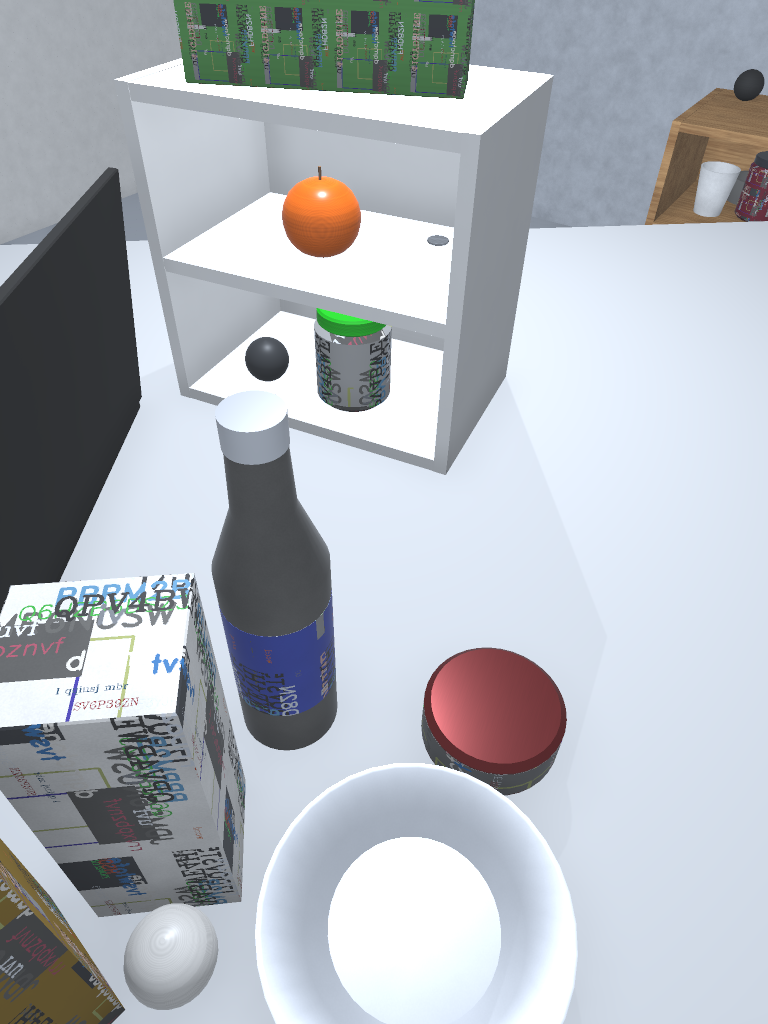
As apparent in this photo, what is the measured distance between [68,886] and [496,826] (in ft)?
0.76

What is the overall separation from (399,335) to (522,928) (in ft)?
1.89

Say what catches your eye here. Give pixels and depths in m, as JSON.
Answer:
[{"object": "ball", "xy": [267, 359], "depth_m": 0.676}, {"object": "bottle", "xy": [273, 581], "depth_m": 0.334}]

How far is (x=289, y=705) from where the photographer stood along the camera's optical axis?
1.311 ft

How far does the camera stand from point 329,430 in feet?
2.14

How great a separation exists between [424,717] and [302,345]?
0.47 m

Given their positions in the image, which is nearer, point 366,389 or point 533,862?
point 533,862

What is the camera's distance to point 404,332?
76.1 cm

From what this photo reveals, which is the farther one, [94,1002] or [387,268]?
[387,268]

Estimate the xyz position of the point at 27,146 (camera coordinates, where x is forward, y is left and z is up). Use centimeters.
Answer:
(312.2, 157.0, 161.0)

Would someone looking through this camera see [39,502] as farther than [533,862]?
Yes

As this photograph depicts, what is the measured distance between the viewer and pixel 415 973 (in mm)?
346

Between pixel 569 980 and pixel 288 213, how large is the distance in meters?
0.55

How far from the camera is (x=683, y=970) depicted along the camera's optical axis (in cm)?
35.3

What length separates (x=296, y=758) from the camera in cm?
43.0

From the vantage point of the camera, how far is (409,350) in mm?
755

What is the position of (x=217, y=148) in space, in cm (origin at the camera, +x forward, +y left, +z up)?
(62.8, 14.8, 32.2)

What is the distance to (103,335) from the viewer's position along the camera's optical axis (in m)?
0.56
